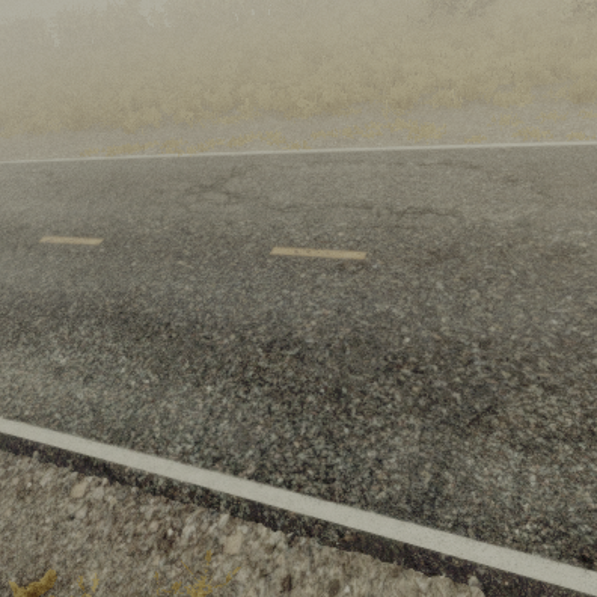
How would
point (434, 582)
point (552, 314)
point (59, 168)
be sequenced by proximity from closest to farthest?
point (434, 582) < point (552, 314) < point (59, 168)

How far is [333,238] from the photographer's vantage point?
7518mm

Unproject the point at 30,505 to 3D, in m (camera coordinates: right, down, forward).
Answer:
(-2.97, 2.29, 5.40)

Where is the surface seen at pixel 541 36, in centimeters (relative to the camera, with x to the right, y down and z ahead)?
(615, -663, 1205)

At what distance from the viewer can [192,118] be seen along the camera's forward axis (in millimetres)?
12926

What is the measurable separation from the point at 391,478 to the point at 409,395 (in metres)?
0.94

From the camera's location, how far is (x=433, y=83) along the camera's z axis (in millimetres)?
11864

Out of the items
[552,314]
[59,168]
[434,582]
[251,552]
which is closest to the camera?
[434,582]

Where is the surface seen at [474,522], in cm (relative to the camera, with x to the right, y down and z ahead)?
(152, 193, 425)

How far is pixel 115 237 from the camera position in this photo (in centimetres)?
887

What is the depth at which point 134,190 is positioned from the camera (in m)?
10.3

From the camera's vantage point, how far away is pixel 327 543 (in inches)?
176

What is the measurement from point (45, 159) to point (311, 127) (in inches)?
294

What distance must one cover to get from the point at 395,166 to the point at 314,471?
6085mm

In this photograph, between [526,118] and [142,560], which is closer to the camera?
[142,560]

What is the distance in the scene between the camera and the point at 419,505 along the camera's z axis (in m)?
4.44

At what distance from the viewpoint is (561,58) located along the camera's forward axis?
11.2 metres

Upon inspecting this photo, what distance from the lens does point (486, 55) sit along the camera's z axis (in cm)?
1248

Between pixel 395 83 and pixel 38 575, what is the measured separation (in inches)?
498

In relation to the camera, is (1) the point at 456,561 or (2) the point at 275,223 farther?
(2) the point at 275,223

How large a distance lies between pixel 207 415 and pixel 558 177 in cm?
648

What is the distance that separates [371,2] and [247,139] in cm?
1136

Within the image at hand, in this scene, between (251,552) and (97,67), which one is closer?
(251,552)
